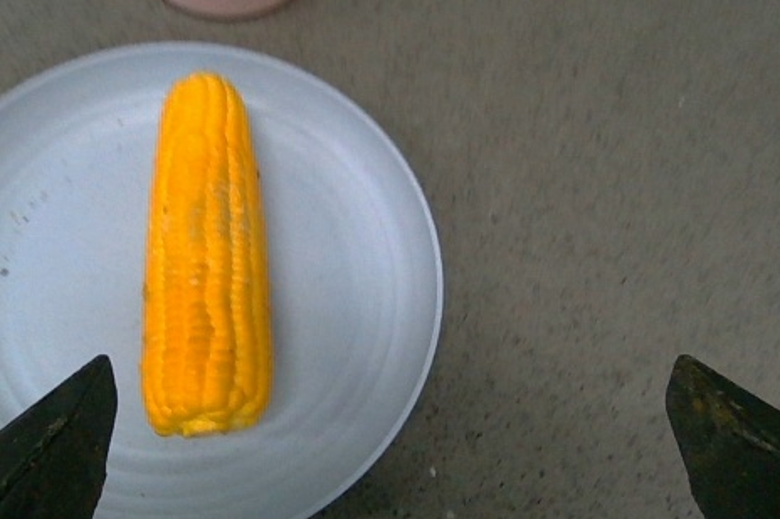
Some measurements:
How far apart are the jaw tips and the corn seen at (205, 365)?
Approx. 0.146 metres
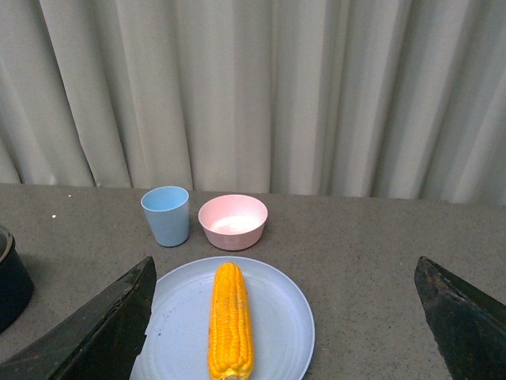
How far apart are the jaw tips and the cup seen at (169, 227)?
Approx. 0.444 metres
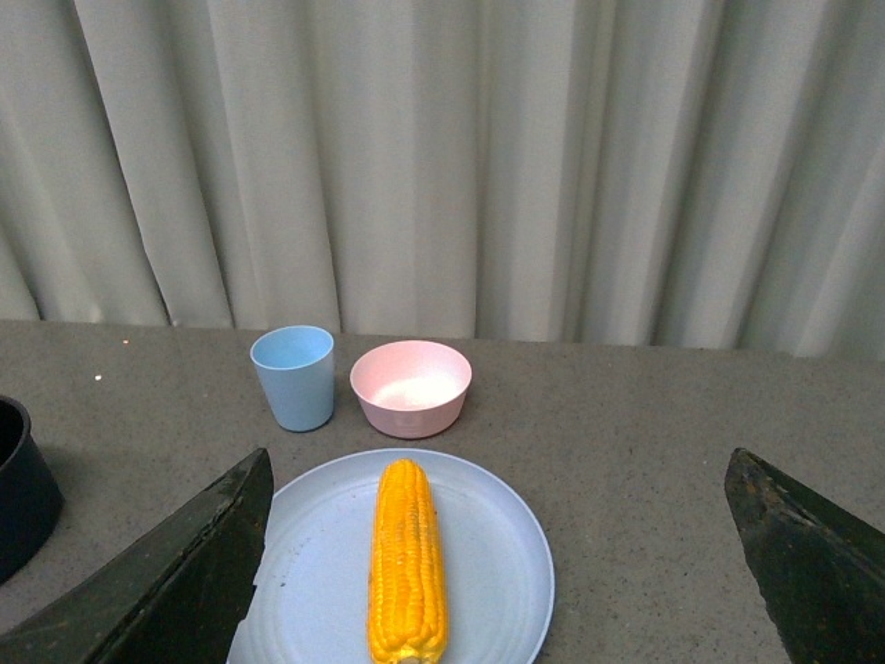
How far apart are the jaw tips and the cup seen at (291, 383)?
Approx. 0.432 metres
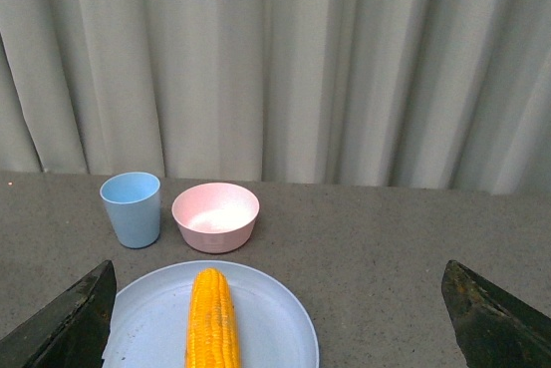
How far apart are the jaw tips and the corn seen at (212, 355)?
Approx. 0.272 metres
